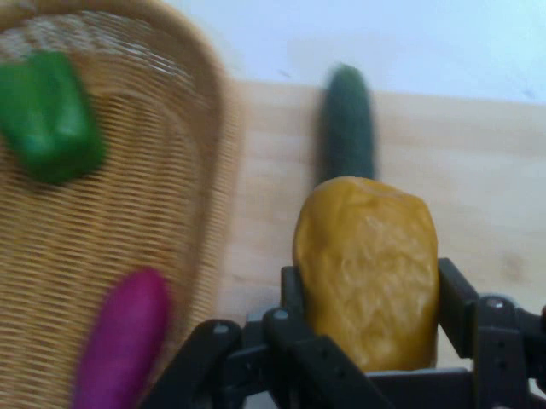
1. What is the distance between the camera and the long dark cucumber in cm?
37.3
2. Distance from point column 384, row 244 to point column 409, row 25 in cm?
31.4
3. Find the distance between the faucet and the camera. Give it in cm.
not visible
4. Point to a yellow-orange pepper, then give the depth in cm.
column 366, row 267, 16.2 cm
5. Estimate depth: point column 326, row 152. Give it in cm.
38.2
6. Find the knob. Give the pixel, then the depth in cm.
no knob visible
